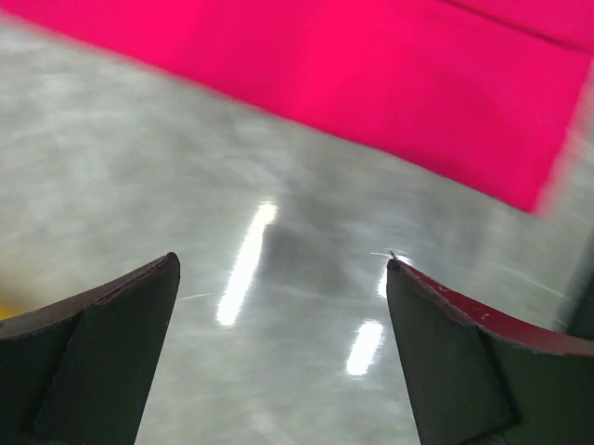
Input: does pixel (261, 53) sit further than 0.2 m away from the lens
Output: yes
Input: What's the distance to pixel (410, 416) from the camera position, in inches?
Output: approx. 10.7 in
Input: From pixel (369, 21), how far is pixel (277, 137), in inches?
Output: approx. 4.2 in
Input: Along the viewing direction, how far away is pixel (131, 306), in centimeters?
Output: approx. 10.8 cm
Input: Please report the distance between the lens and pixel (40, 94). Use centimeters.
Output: approx. 28.3 cm
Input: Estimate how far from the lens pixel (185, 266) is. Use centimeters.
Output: approx. 27.9 cm
